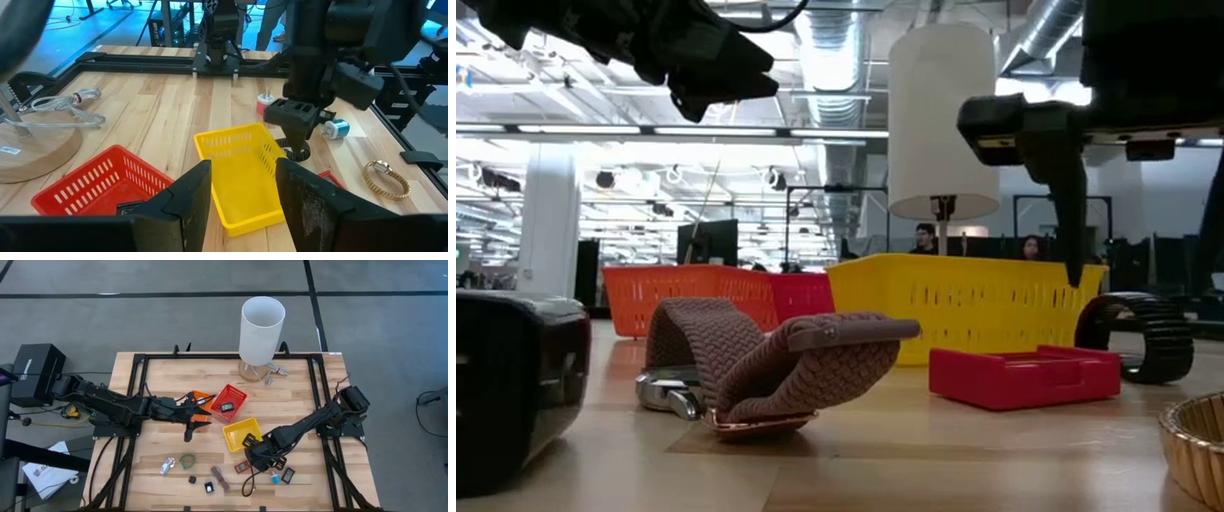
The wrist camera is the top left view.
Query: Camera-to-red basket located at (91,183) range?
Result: About 297 mm
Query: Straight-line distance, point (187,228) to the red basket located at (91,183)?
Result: About 291 mm
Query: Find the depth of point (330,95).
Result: About 294 mm
